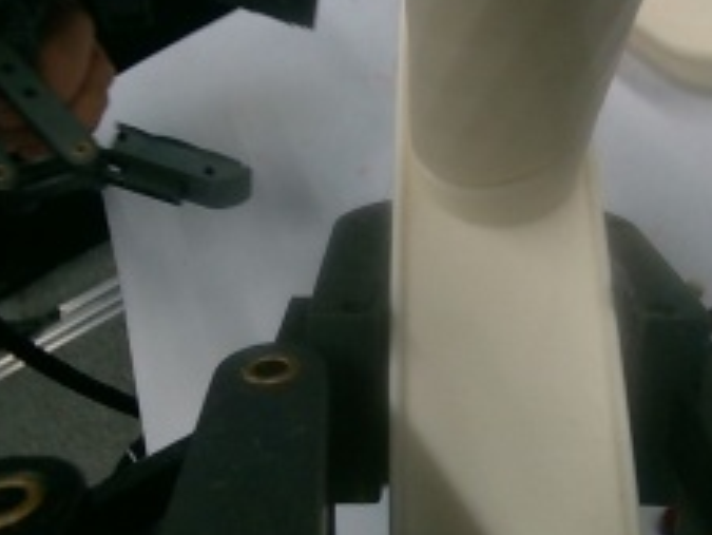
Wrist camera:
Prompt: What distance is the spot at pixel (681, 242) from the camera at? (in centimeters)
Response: 19.9 cm from the camera.

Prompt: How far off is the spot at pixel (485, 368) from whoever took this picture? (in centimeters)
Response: The camera is 8.0 cm from the spot at pixel (485, 368).

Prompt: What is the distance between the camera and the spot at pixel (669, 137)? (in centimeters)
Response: Looks like 22.3 cm.

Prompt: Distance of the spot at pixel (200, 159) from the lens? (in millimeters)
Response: I'd say 201 mm.

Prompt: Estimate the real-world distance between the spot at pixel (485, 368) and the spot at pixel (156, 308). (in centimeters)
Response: That's roughly 21.2 cm.

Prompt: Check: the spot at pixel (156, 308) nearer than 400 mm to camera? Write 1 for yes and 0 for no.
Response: 1

